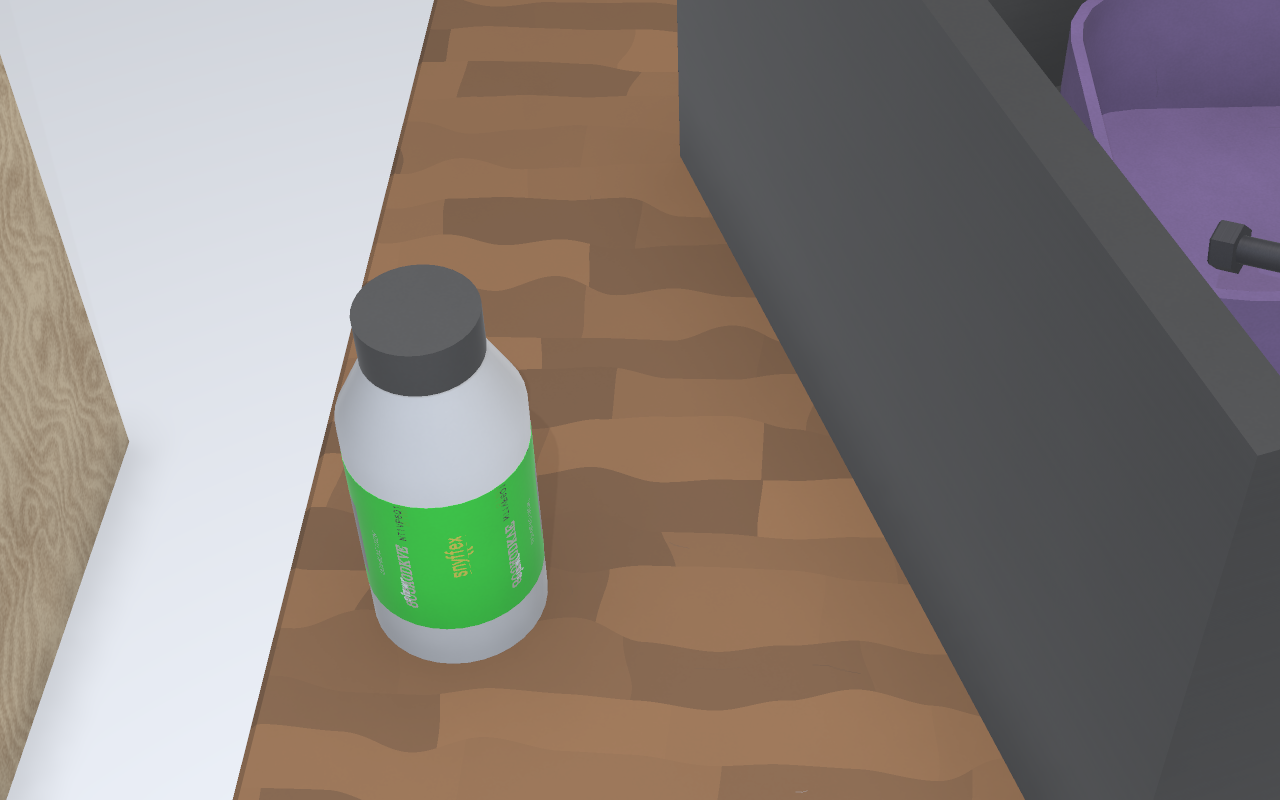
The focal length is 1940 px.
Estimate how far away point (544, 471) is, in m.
0.544
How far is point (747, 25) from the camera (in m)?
0.528
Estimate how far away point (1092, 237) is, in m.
0.355
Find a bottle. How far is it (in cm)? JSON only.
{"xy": [440, 469], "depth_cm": 44.6}
